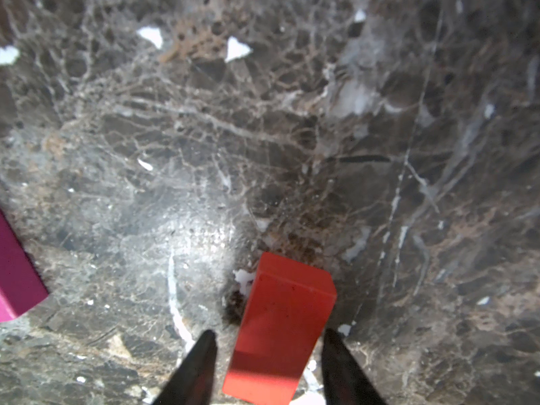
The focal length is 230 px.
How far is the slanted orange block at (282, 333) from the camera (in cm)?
8.8
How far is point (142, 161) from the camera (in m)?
0.087
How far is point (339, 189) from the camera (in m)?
0.084
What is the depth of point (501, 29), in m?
0.067
